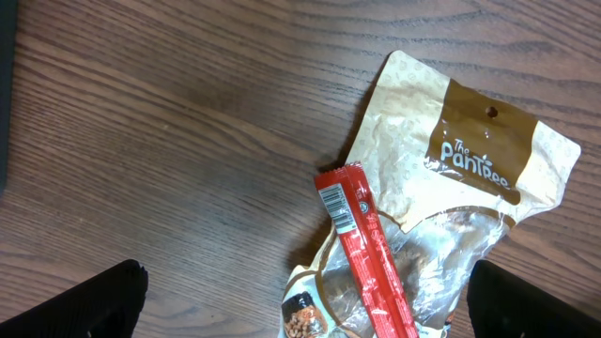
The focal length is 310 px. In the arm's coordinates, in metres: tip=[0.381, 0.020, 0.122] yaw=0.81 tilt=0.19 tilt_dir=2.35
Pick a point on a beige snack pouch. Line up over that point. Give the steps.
Beige snack pouch: pixel (468, 163)
Spot straight below the gripper: (299, 170)
Offset right in the image ≈ 0.106 m
Offset up in the image ≈ 0.012 m
Image right, in the arm's axes = (cos(yaw), sin(yaw)) = (cos(0.81), sin(0.81)) = (0.689, 0.724)
Image up, in the arm's axes = (-sin(yaw), cos(yaw)) = (-0.724, 0.689)
Move = offset right × image right + offset up × image up = 0.106 × (0.689, 0.724) + 0.012 × (-0.724, 0.689) = (0.064, 0.085) m
Target = tip + move = (0.381, 0.020) + (0.064, 0.085) = (0.445, 0.105) m
Length of the move = √(0.064² + 0.085²) = 0.106 m
Lined up to begin with (within 0.02 m)? 0.106 ≥ 0.02, so no
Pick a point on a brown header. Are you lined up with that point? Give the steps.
Brown header: pixel (481, 139)
Spot straight below the gripper: (299, 170)
Offset right in the image ≈ 0.115 m
Offset up in the image ≈ 0.027 m
Image right, in the arm's axes = (cos(yaw), sin(yaw)) = (cos(0.81), sin(0.81)) = (0.689, 0.724)
Image up, in the arm's axes = (-sin(yaw), cos(yaw)) = (-0.724, 0.689)
Move = offset right × image right + offset up × image up = 0.115 × (0.689, 0.724) + 0.027 × (-0.724, 0.689) = (0.060, 0.102) m
Target = tip + move = (0.381, 0.020) + (0.060, 0.102) = (0.441, 0.122) m
Length of the move = √(0.060² + 0.102²) = 0.118 m
Lined up (within 0.02 m)? 0.118 ≥ 0.02, so no
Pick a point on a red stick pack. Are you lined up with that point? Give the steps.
Red stick pack: pixel (343, 187)
Spot straight below the gripper: (299, 170)
Offset right in the image ≈ 0.029 m
Offset up in the image ≈ -0.006 m
Image right, in the arm's axes = (cos(yaw), sin(yaw)) = (cos(0.81), sin(0.81)) = (0.689, 0.724)
Image up, in the arm's axes = (-sin(yaw), cos(yaw)) = (-0.724, 0.689)
Move = offset right × image right + offset up × image up = 0.029 × (0.689, 0.724) + (-0.006) × (-0.724, 0.689) = (0.024, 0.017) m
Target = tip + move = (0.381, 0.020) + (0.024, 0.017) = (0.405, 0.037) m
Length of the move = √(0.024² + 0.017²) = 0.029 m
Lined up (within 0.02 m)? 0.029 ≥ 0.02, so no
